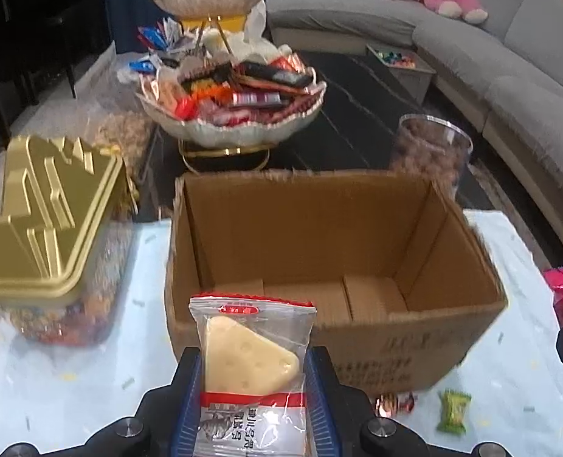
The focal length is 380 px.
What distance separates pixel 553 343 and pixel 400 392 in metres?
0.243

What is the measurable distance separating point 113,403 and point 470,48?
1.686 m

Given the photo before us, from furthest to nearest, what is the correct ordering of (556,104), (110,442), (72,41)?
(72,41) → (556,104) → (110,442)

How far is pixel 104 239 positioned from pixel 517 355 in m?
0.477

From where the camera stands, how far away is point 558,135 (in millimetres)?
846

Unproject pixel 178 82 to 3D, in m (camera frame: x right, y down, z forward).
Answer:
(-0.169, -0.250, 0.583)

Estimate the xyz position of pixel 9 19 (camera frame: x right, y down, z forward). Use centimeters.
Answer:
(-109.9, -91.7, 107.1)

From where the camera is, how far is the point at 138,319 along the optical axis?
36.8cm

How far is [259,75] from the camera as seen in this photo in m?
0.566

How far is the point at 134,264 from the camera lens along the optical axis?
1.381ft

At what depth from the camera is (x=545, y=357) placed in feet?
1.165

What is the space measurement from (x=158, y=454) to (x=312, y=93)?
53.0 centimetres

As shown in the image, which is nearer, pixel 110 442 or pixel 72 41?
pixel 110 442

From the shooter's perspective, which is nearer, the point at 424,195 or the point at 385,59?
the point at 424,195

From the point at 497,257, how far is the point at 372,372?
0.310 meters

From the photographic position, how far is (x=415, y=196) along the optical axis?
0.339 meters

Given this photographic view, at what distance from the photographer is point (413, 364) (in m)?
0.266

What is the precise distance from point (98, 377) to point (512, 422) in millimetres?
433

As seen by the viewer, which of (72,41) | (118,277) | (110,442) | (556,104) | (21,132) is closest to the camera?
(110,442)

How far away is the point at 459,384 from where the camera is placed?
1.097 ft

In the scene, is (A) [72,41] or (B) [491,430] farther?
(A) [72,41]

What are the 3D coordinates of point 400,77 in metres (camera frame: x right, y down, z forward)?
(0.565, -0.714, 1.596)

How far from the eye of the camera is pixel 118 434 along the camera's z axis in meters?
0.064
